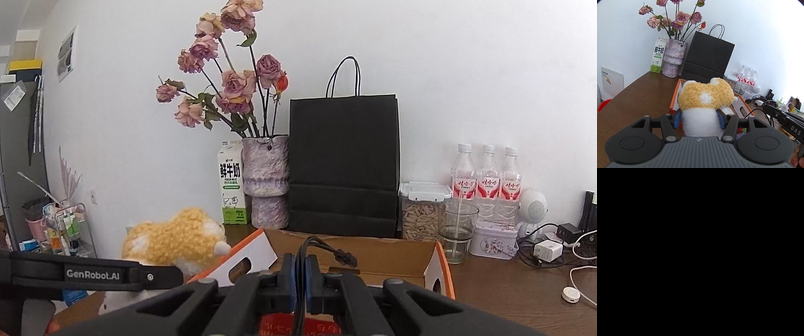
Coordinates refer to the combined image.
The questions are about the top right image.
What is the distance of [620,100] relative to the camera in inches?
10.85

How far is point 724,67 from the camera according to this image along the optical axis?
22.57 inches

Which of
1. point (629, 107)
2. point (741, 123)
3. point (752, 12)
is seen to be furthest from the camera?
point (752, 12)

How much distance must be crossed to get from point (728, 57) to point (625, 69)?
86.4 centimetres

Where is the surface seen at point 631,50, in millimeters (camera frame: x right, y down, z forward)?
(-567, -300, 620)

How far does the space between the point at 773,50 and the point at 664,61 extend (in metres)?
0.892

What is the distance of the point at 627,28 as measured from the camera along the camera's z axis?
20.94 inches

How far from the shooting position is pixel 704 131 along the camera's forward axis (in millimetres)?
108

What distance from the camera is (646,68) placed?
0.686 meters

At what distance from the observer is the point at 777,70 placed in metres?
0.695

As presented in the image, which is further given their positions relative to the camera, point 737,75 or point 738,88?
point 737,75

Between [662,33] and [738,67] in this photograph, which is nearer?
[662,33]

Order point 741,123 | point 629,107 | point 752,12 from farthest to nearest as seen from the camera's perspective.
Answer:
point 752,12
point 629,107
point 741,123

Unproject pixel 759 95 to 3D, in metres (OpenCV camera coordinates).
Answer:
(0.555, 0.083, 0.775)

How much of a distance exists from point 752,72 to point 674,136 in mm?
781

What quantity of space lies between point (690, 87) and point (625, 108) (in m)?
0.282

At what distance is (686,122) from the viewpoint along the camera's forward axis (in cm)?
11.9

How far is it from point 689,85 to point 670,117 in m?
0.054

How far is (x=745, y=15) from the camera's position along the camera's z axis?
0.522 m

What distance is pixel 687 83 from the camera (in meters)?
0.144

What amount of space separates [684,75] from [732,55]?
0.377m

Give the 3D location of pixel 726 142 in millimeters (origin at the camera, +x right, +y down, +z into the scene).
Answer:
(18, 38, 56)

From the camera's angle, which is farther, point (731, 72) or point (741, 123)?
point (731, 72)
